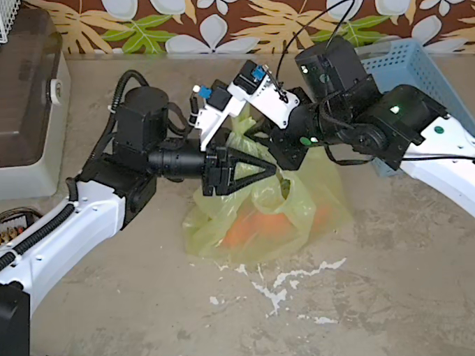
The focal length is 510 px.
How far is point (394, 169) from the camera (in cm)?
55.5
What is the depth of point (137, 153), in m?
0.649
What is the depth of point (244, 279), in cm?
89.6
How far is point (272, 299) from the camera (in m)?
0.874
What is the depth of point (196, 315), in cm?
85.5
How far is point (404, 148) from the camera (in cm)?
52.4
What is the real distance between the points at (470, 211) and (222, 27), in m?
0.806
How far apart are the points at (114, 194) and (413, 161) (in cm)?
33.6
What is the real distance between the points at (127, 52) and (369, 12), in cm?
58.6
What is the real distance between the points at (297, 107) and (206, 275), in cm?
39.6
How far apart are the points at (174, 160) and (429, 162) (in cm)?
32.9
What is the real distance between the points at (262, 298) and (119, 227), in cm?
37.2
